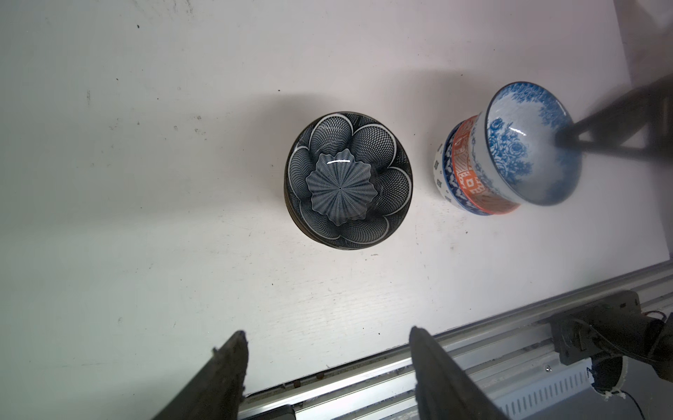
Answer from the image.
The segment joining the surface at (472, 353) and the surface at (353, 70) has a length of 16.3 in.
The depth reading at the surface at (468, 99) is 14.8 in.
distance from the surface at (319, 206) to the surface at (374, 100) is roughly 7.3 in
